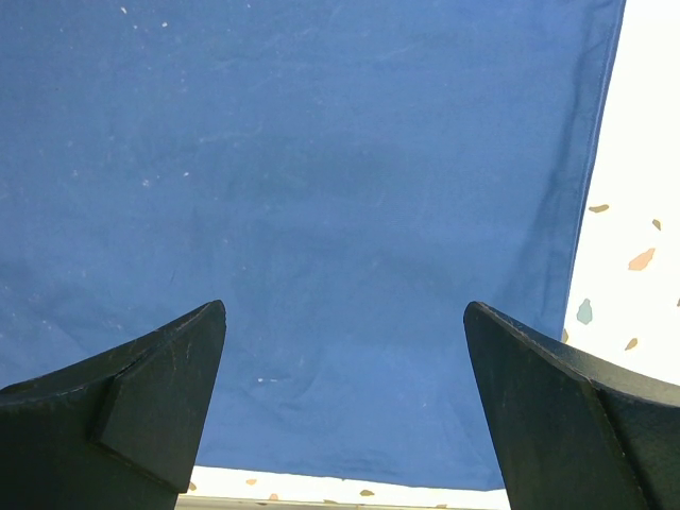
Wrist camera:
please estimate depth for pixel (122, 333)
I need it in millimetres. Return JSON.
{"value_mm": 300}

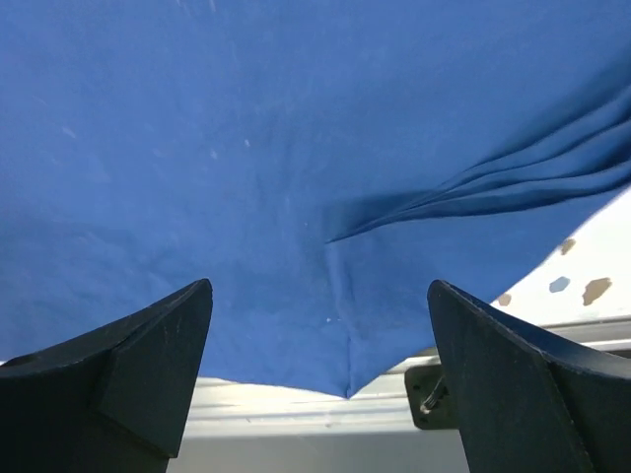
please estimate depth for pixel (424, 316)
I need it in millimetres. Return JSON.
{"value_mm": 304}

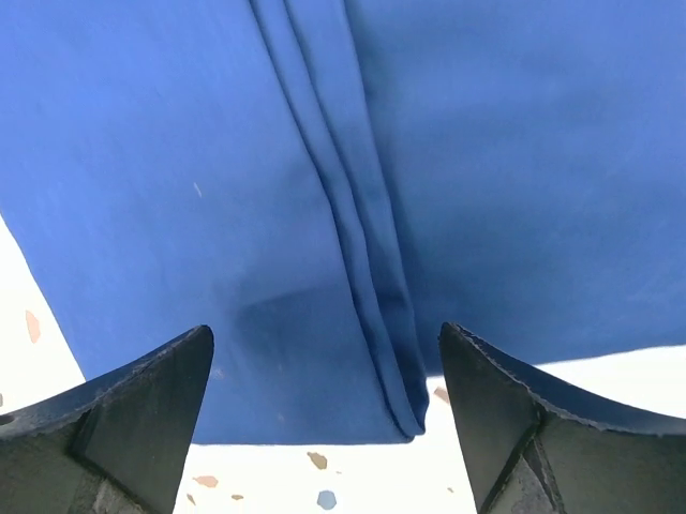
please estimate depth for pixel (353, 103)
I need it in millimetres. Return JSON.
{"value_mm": 135}

